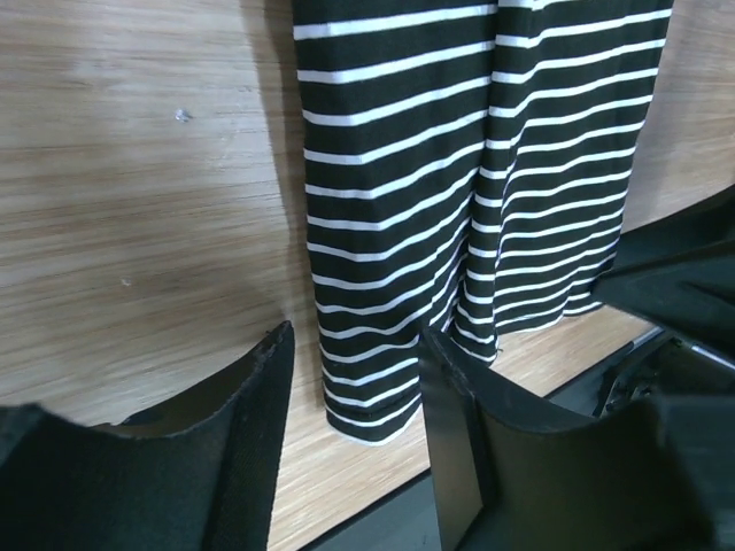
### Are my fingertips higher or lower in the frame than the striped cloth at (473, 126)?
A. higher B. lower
B. lower

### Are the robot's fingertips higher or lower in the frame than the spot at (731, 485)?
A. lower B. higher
B. higher

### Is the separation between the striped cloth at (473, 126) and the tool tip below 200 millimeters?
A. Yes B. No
A. Yes

